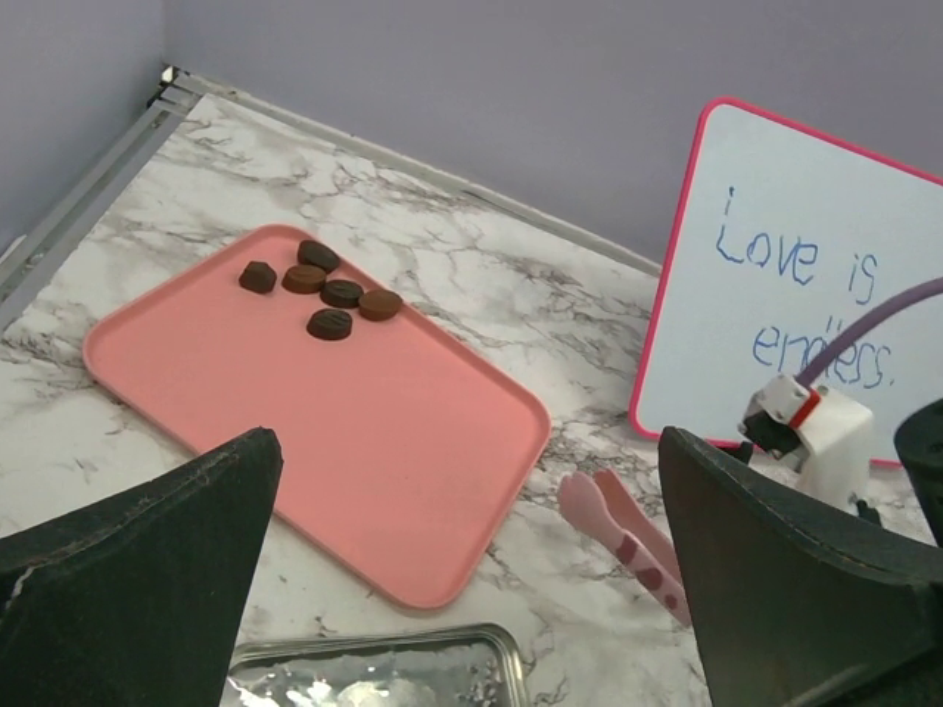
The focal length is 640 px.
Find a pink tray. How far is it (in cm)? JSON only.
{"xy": [411, 430], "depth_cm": 49.6}
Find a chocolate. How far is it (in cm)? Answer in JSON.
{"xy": [329, 324], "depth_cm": 51.1}
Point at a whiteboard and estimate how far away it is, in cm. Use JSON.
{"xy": [815, 227], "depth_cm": 59.1}
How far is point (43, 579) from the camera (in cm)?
7.1
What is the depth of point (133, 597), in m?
0.088
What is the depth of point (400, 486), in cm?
46.2
